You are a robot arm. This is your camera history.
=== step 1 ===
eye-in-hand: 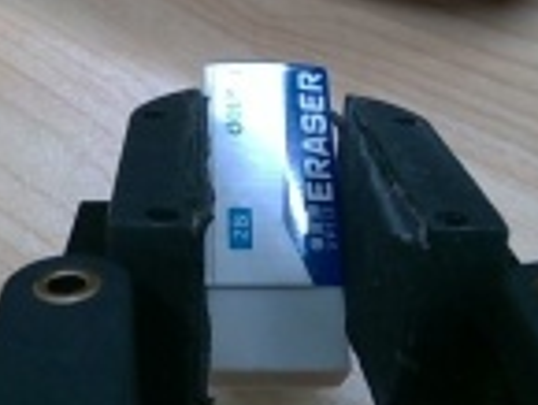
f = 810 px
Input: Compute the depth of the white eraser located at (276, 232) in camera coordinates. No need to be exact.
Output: approximately 10 centimeters
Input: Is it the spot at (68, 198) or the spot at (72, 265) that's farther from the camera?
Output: the spot at (68, 198)
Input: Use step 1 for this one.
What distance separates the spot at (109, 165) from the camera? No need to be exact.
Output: approximately 14 centimeters
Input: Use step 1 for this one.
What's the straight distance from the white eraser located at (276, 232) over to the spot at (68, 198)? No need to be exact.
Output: approximately 6 centimeters
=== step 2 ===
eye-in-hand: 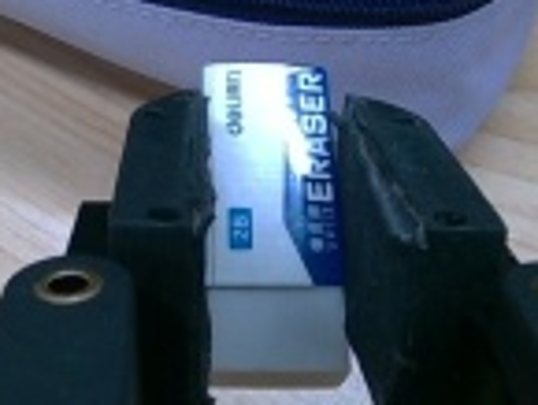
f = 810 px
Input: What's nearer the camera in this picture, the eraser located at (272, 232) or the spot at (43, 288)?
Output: the spot at (43, 288)
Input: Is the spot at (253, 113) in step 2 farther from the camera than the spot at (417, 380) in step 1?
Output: yep
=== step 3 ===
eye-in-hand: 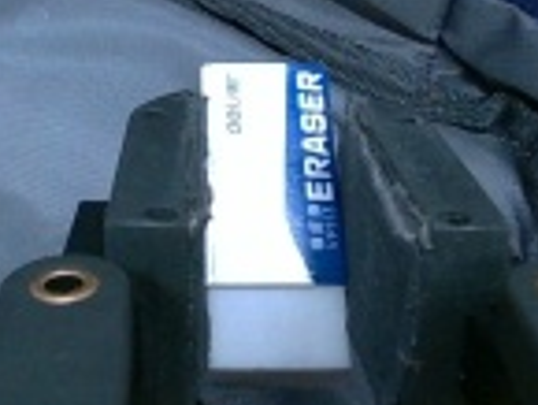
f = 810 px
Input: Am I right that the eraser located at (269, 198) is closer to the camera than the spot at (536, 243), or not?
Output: yep
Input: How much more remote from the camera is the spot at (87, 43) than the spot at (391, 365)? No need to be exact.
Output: approximately 7 centimeters
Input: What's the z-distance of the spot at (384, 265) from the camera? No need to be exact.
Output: approximately 8 centimeters
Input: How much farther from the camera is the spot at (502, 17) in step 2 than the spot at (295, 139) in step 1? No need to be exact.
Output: 6 centimeters
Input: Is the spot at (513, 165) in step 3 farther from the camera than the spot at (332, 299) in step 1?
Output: yep
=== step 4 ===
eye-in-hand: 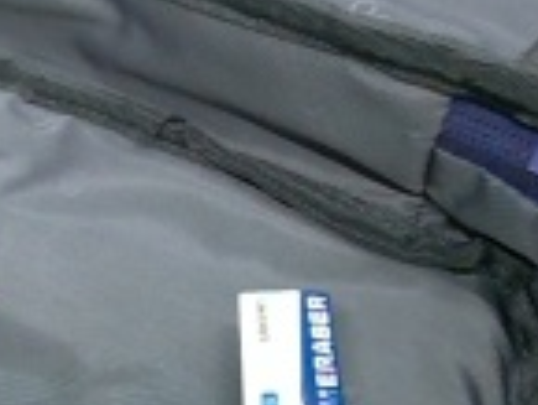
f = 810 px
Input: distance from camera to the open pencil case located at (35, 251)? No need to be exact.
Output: approximately 18 centimeters
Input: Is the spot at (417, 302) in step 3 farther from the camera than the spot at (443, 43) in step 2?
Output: nope
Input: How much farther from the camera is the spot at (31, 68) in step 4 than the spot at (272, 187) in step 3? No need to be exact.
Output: 10 centimeters
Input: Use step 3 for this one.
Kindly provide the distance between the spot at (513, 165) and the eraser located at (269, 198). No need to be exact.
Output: approximately 7 centimeters
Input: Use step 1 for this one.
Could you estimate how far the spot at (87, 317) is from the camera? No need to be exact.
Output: approximately 7 centimeters
